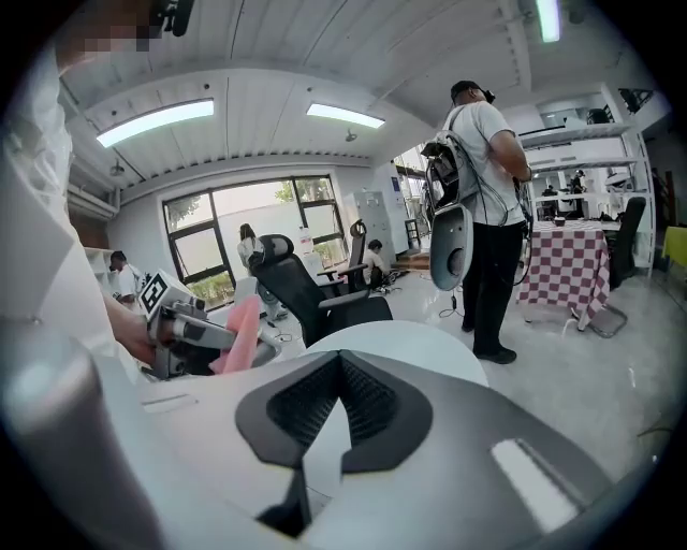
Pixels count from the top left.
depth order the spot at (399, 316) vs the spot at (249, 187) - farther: spot at (249, 187)
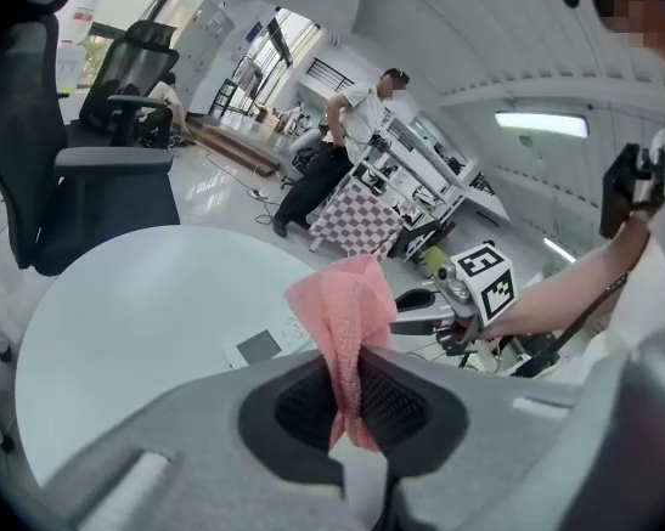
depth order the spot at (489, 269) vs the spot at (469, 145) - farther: spot at (469, 145)
